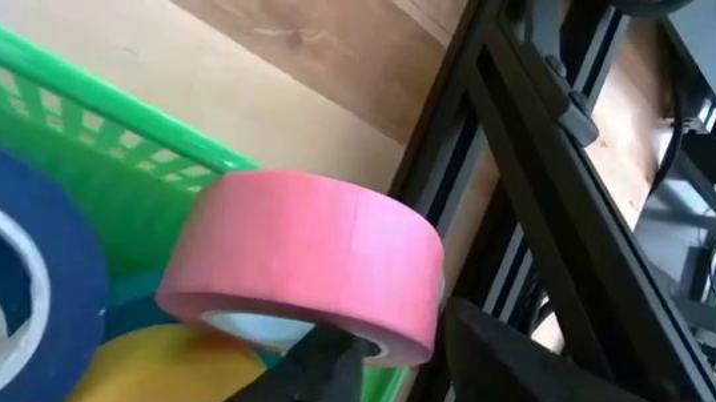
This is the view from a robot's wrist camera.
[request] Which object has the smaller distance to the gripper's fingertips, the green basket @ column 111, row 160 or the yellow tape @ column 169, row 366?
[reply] yellow tape
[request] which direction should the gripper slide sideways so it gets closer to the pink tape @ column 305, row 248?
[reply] left
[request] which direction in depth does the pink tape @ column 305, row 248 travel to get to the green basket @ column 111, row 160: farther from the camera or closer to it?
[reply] farther
